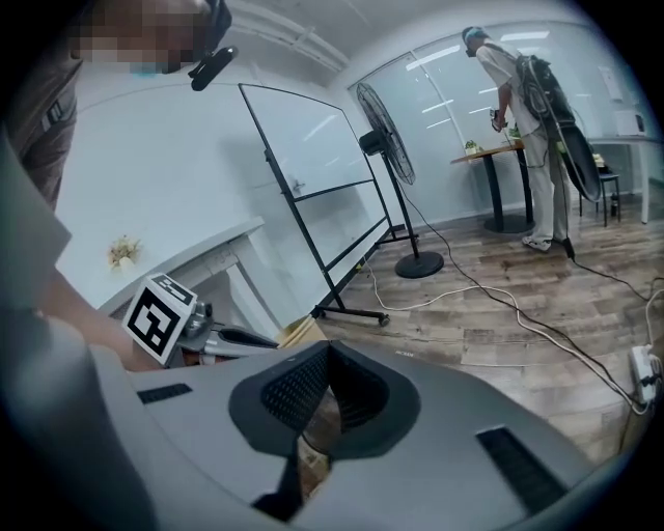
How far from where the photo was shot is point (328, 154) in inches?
43.10

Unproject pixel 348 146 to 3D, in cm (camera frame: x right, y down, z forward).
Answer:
(16.3, -111.0, 133.4)

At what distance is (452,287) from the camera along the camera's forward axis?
0.84 metres

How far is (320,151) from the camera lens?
1.03 metres

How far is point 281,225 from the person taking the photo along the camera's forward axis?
3.593 feet

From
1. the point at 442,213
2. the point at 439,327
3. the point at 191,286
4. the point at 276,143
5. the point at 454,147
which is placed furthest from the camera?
the point at 442,213

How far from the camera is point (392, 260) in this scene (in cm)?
156.4

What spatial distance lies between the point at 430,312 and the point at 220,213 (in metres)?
1.33

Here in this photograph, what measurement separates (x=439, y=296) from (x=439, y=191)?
1.74 meters

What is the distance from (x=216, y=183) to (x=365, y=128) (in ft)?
7.17

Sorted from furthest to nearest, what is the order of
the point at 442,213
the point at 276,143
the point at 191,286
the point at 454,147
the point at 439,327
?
the point at 442,213 > the point at 454,147 > the point at 276,143 > the point at 439,327 > the point at 191,286

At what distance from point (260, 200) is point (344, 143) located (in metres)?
0.99

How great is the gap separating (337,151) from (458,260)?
1341mm

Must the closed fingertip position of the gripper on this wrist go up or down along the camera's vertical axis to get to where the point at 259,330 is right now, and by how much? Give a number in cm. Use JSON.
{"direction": "down", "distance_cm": 36.9}

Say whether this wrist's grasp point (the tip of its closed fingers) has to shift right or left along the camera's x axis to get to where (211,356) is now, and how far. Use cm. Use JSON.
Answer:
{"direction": "left", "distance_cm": 13.1}

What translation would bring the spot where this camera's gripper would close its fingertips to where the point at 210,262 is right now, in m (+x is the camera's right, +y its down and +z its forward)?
(-0.262, -0.047, 0.192)

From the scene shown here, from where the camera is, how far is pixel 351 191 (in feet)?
5.92

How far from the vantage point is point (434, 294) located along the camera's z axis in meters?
0.88

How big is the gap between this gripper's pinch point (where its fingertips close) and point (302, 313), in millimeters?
1110

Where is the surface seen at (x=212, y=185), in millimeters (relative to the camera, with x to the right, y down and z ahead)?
(-717, -454, 759)

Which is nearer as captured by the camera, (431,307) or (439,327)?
(439,327)

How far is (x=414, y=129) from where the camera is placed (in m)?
1.58

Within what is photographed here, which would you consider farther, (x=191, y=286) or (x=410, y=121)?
(x=410, y=121)

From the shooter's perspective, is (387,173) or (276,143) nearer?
(276,143)

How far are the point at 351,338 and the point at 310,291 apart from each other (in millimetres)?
498

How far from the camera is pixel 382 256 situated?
176.6cm

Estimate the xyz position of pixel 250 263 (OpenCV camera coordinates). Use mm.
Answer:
(-206, 9, 375)
